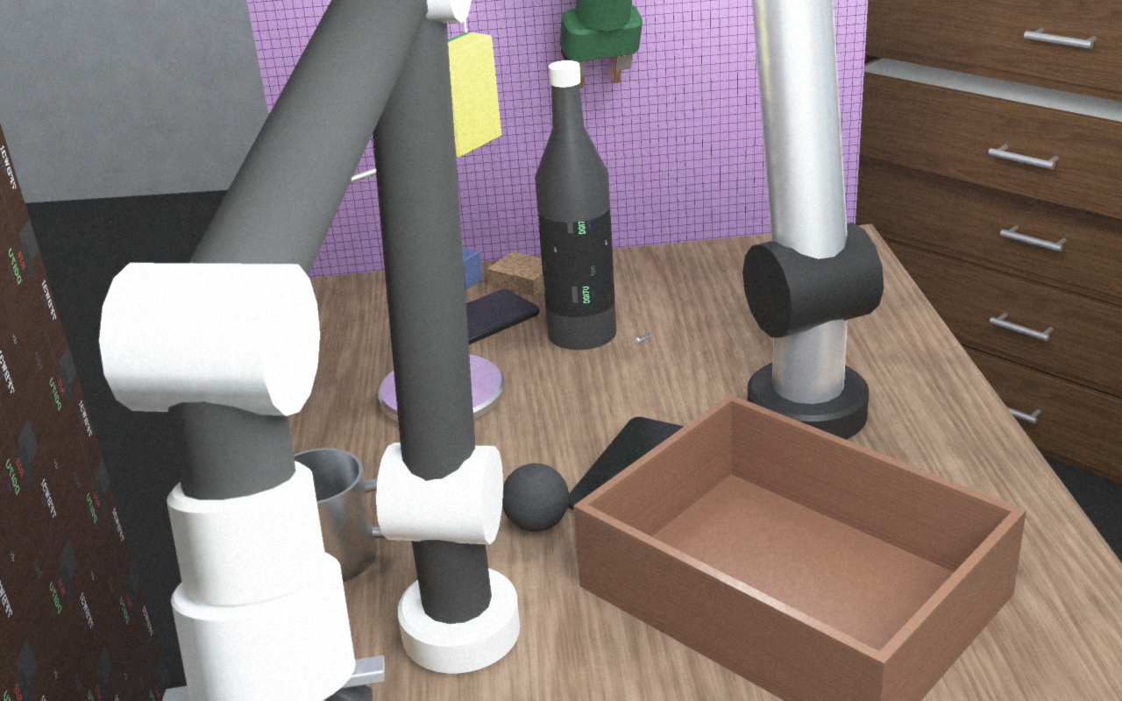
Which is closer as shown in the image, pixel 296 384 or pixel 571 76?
pixel 296 384

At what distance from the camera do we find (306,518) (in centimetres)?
58.5

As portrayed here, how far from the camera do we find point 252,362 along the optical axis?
538mm

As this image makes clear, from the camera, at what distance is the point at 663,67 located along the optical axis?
5.070 ft

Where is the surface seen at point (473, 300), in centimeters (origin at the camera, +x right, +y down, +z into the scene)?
(-10.1, -5.7, 143.4)

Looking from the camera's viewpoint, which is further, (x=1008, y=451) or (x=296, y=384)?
(x=1008, y=451)

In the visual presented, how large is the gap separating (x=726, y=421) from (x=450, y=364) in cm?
33.2

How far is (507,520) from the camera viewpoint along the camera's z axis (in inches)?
42.76

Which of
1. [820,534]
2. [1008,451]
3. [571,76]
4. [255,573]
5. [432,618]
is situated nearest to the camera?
[255,573]

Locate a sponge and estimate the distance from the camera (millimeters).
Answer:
(473, 92), 1150 millimeters

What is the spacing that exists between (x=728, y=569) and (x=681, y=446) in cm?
10.9

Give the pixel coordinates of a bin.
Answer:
(801, 551)

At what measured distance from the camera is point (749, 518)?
106.2cm

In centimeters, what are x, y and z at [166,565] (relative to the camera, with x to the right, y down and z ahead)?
(-66.3, 36.2, 209.2)

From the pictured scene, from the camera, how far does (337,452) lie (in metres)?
1.05

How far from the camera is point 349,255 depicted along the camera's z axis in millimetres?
1637

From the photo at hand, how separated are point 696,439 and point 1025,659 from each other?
308 mm

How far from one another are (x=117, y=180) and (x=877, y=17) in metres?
2.31

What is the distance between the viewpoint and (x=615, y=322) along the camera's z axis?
1357 millimetres
